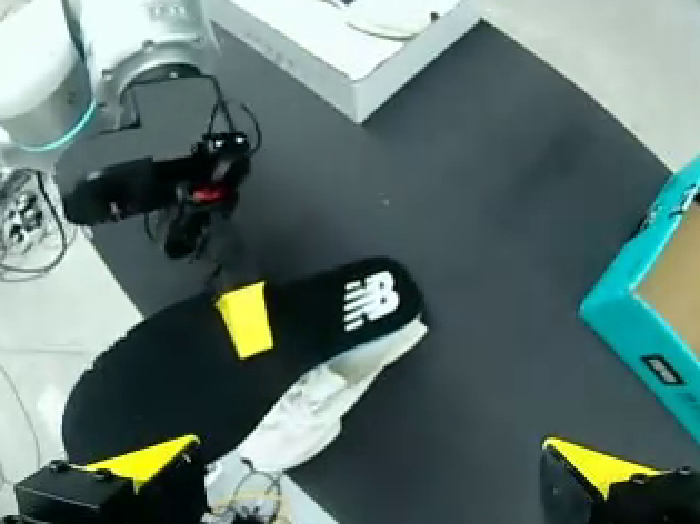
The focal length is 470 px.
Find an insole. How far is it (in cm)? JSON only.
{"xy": [172, 380], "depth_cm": 23.1}
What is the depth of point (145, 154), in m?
0.232
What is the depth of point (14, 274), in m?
1.420
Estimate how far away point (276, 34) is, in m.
0.586
